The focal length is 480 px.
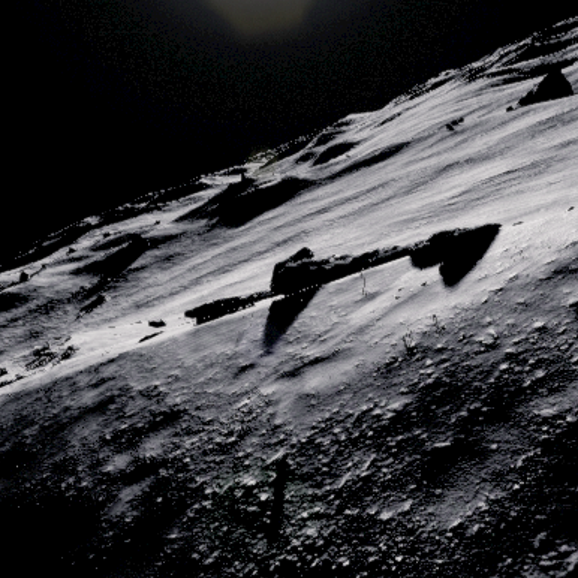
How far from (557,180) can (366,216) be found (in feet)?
85.8

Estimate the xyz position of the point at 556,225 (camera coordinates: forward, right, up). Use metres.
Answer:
(5.97, 3.23, 0.79)

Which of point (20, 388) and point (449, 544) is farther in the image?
point (20, 388)

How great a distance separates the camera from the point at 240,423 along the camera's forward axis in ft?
19.1

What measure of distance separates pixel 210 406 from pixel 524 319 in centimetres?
423

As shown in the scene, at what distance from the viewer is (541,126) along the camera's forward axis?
2938 inches

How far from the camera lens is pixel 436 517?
3.38 meters

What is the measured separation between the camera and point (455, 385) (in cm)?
431

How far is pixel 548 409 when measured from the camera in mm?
3593

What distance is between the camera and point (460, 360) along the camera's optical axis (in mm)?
4552

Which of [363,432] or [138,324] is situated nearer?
[363,432]

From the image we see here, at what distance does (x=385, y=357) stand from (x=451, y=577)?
2.43m

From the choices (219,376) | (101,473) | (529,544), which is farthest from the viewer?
(219,376)

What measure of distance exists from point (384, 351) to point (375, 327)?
0.93 metres

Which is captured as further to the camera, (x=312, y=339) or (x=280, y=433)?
(x=312, y=339)

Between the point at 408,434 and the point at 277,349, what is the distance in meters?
3.59

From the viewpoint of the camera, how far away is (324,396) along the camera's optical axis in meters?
5.28

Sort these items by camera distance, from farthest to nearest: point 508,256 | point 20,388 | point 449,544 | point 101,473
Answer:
point 20,388, point 101,473, point 508,256, point 449,544

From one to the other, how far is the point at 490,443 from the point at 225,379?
177 inches

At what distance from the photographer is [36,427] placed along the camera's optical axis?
931 centimetres

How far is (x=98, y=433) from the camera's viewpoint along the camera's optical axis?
7704 millimetres

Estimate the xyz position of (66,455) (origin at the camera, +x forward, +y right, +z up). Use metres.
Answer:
(7.58, -3.48, -2.57)

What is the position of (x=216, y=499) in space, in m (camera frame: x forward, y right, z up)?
(4.83, -0.71, -2.01)
